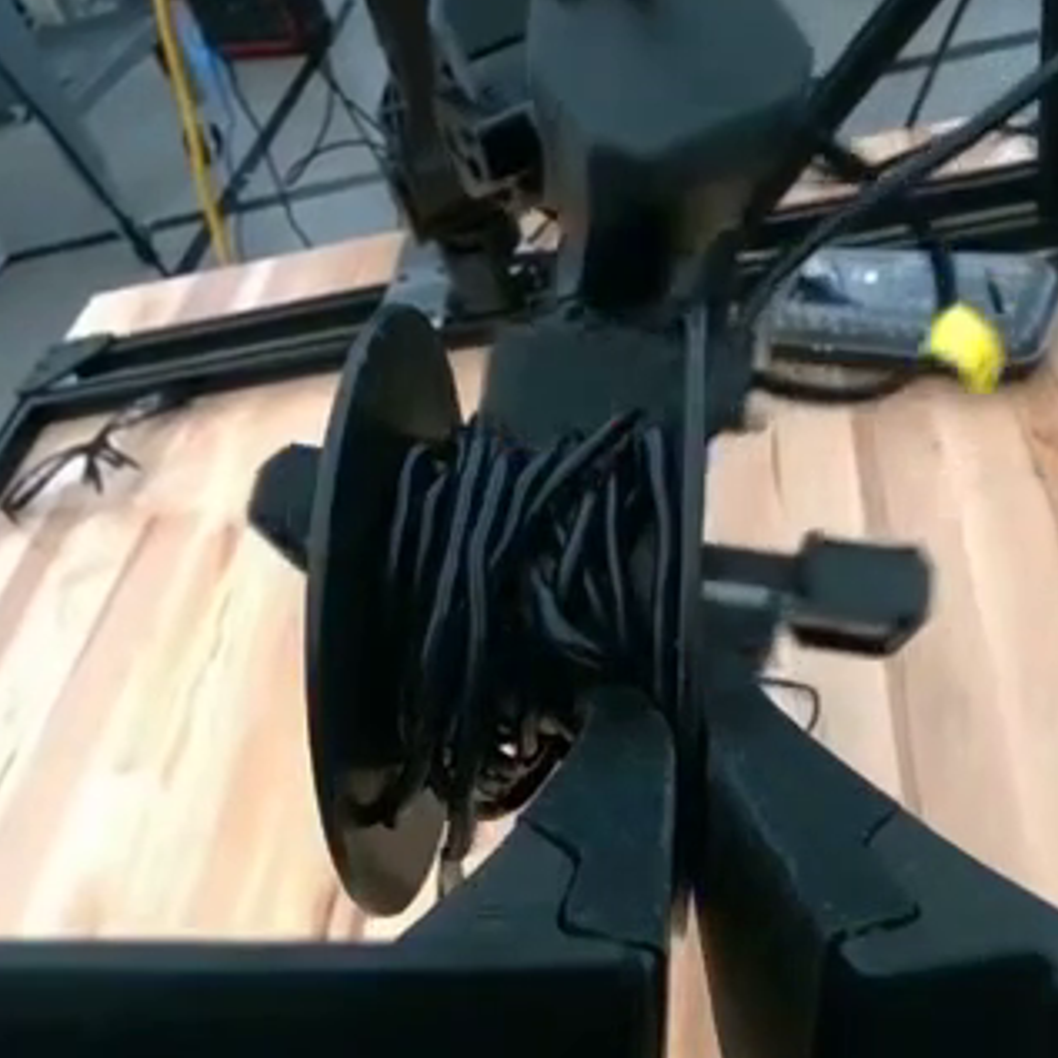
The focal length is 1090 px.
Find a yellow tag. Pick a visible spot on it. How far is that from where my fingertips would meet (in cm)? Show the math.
Where the fingertips would meet: pixel (666, 740), depth ~ 11.0 cm
Yellow tag: pixel (962, 335), depth ~ 57.0 cm
Ahead = object depth - fingertip depth = 57.0 - 11.0 = 46.0 cm
Right of the fingertips ~ 19.9 cm
Down from the fingertips ~ -13.3 cm
Total distance = sqrt(ahead**2 + right**2 + down**2) = sqrt(46.0**2 + 19.9**2 + (-13.3)**2) = 51.9 cm
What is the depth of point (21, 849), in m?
0.528
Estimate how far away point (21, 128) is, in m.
3.719
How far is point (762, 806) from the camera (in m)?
0.077
